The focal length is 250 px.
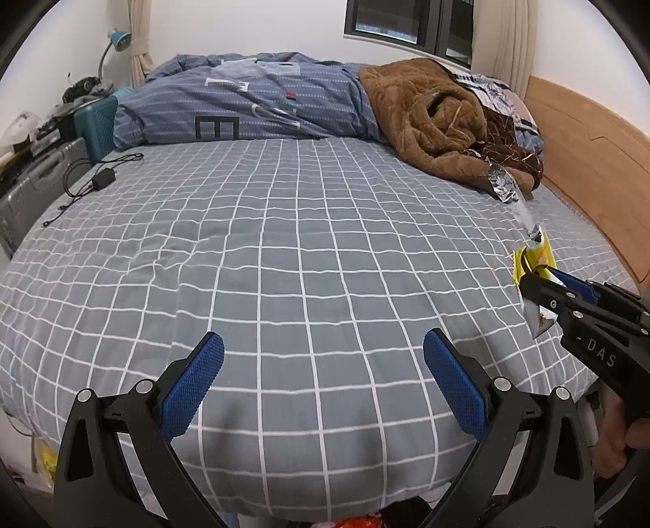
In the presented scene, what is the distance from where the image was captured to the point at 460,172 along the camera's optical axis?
0.570 m

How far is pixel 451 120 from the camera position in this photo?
591 millimetres

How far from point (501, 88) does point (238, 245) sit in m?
1.372

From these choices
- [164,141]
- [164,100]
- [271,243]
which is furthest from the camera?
[164,141]

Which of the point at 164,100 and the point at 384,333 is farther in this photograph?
the point at 164,100

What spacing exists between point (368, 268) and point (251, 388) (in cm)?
19.6

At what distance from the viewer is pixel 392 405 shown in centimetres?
18.3

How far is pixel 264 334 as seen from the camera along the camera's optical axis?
22.7 centimetres

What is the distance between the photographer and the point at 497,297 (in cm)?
28.7

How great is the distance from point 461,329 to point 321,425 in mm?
182

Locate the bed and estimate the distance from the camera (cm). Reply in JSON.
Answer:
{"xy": [284, 243], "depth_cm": 32.3}

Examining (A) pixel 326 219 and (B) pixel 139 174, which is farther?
(B) pixel 139 174

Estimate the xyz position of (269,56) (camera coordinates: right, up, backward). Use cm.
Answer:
(-22.5, 89.5, -76.5)

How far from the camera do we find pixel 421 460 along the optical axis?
0.499 feet

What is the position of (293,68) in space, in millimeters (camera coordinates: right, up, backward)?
(-102, 686, -659)

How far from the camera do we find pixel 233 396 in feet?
0.574

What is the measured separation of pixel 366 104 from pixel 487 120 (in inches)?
20.95

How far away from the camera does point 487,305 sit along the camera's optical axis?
0.899 feet
